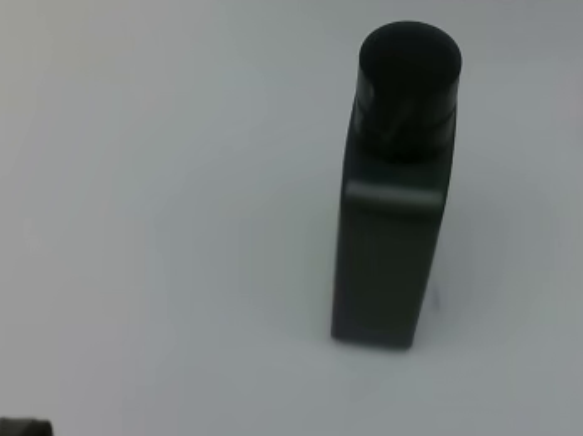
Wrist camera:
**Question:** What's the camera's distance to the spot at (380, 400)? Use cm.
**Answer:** 39 cm

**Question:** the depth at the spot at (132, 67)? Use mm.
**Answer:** 487 mm

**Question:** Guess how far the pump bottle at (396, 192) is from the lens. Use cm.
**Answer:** 32 cm

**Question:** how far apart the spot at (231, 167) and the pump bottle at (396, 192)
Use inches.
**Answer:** 6 in

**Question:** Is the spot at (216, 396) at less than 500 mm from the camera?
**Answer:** yes

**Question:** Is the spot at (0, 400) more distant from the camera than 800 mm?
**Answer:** no

